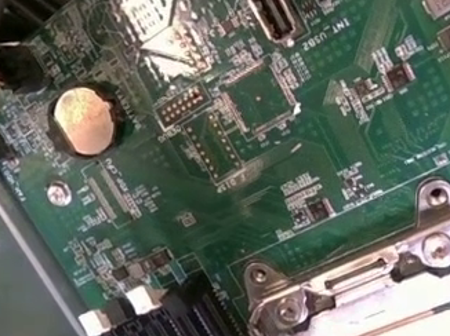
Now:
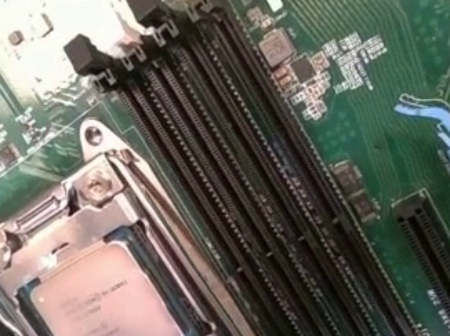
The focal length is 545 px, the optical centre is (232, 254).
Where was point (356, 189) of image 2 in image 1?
out of view
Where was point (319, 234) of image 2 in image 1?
out of view
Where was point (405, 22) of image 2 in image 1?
out of view
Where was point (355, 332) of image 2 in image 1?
out of view
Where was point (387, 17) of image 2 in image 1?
out of view
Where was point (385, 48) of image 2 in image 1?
out of view
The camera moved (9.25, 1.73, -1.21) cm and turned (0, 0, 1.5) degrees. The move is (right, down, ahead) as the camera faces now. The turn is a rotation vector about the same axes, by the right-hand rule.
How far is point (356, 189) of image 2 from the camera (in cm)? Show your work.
Same point in image 1: out of view, so can't triangulate
Estimated depth ≈ 14.0 cm
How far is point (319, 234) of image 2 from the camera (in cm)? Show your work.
Same point in image 1: out of view, so can't triangulate
Estimated depth ≈ 14.5 cm
